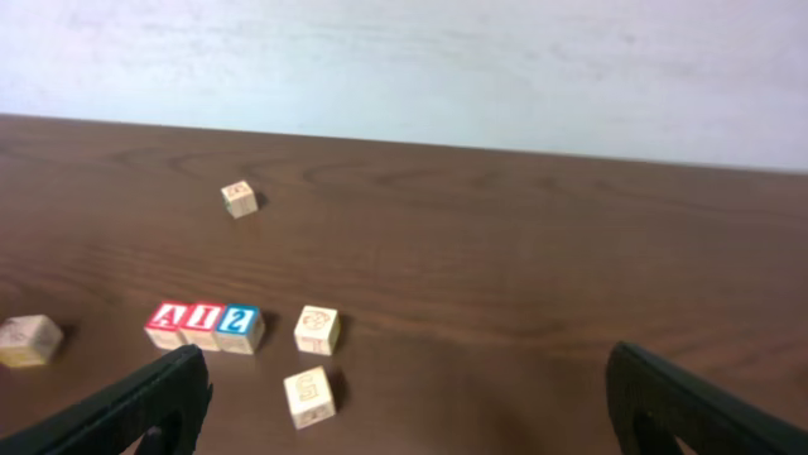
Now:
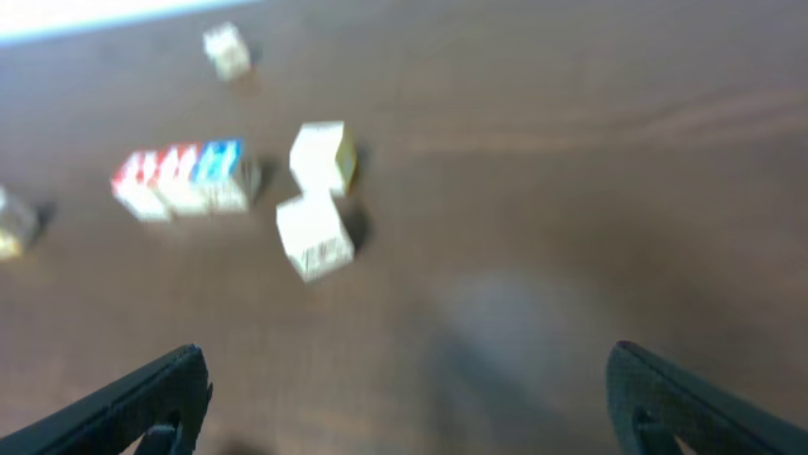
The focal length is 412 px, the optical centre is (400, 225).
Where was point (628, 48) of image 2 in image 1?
[538, 267]
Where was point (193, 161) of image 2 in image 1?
[216, 318]
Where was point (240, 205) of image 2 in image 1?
[248, 351]
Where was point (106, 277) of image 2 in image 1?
hidden
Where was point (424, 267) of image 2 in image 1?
[383, 431]
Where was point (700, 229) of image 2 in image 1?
[559, 428]
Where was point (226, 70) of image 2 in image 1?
[238, 210]
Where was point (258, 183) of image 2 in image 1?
[263, 333]
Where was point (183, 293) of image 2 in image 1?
hidden
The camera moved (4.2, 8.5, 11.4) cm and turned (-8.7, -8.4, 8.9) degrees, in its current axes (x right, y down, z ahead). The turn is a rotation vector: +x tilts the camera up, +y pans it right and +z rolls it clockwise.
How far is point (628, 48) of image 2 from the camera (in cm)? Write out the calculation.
Match in image 1: (538, 267)
Lens distortion: small
Corrected for the turn = (538, 267) rotated by (8.7, 8.4, -8.9) degrees = (609, 177)
Disparity in y = 177 - 48 = 129 px
Pixels from centre = 177 - 225 = -48 px
Depth = (focal length · move down - pixels from centre · move ahead) / disparity = (412 · 8.5 - (-48) · 11.4) / 129 = (3502 - (-547.2)) / 129 = 4049.2 / 129 = 31.4 cm
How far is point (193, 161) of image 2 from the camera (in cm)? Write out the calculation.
Match in image 1: (216, 318)
Lens distortion: small
Corrected for the turn = (216, 318) rotated by (8.7, 8.4, -8.9) degrees = (298, 272)
Disparity in y = 272 - 161 = 111 px
Pixels from centre = 272 - 225 = 47 px
Depth = (focal length · move down - pixels from centre · move ahead) / disparity = (412 · 8.5 - 47 · 11.4) / 111 = (3502 - 535.8) / 111 = 2966.2 / 111 = 26.7 cm
